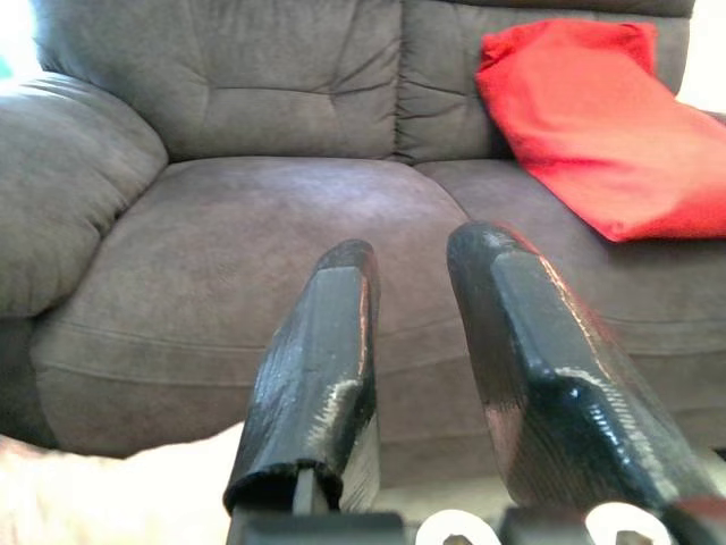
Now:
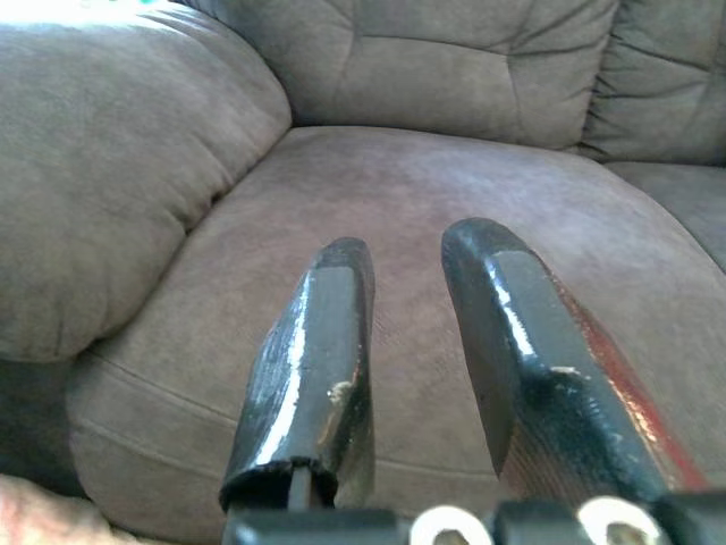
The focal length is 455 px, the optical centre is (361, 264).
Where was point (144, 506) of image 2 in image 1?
[99, 420]
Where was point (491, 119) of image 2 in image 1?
[325, 142]
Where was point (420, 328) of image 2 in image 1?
[271, 268]
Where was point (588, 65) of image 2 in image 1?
[387, 97]
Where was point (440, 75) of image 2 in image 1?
[281, 113]
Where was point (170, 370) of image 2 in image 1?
[107, 317]
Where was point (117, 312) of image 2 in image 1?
[64, 283]
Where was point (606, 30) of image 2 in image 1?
[395, 72]
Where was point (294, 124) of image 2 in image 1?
[170, 160]
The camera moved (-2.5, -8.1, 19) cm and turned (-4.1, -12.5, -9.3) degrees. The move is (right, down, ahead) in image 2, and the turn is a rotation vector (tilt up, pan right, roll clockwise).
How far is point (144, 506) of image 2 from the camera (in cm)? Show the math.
Match in image 1: (99, 420)
Lens distortion: small
Without the rotation = (99, 420) rotated by (4.1, 12.5, 9.3) degrees = (205, 340)
Disparity in y = 340 - 506 = -166 px
Pixels from centre = 340 - 264 = 76 px
Depth = (focal length × move down - pixels from centre × move ahead) / disparity = (455 × (-8.1) - 76 × 19) / (-166) = (-3685.5 - 1444) / (-166) = -5129.5 / (-166) = 30.9 cm
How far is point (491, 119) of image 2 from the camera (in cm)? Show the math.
Match in image 1: (325, 142)
Lens distortion: small
Without the rotation = (325, 142) rotated by (4.1, 12.5, 9.3) degrees = (448, 109)
Disparity in x = 448 - 491 = -43 px
Pixels from centre = 448 - 361 = 87 px
Depth = (focal length × move right - pixels from centre × move ahead) / disparity = (455 × (-2.5) - 87 × 19) / (-43) = (-1137.5 - 1653) / (-43) = -2790.5 / (-43) = 64.9 cm
